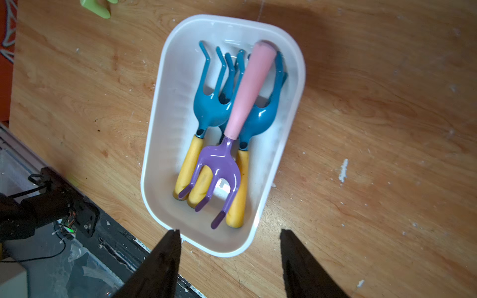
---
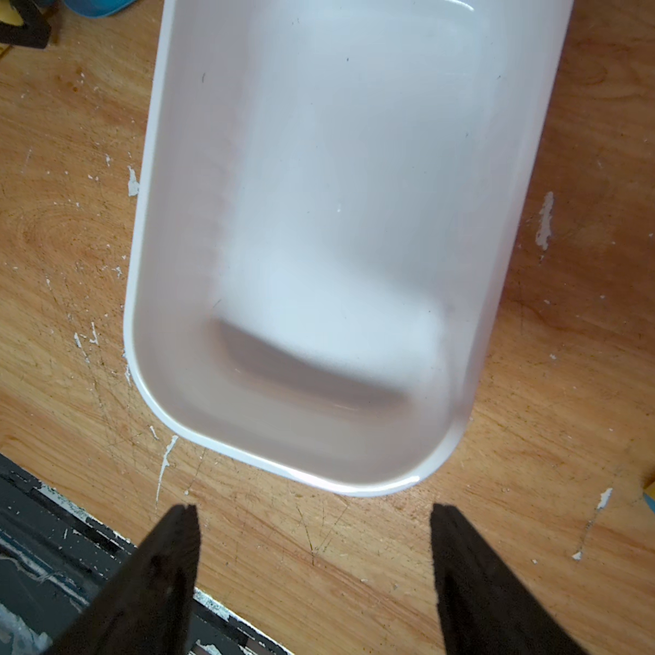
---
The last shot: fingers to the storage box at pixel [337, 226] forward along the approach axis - 153 millimeters.
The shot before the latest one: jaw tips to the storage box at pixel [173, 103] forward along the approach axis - 169 millimeters.
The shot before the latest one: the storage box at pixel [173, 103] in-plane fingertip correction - 86 millimeters left, 32 millimeters up.
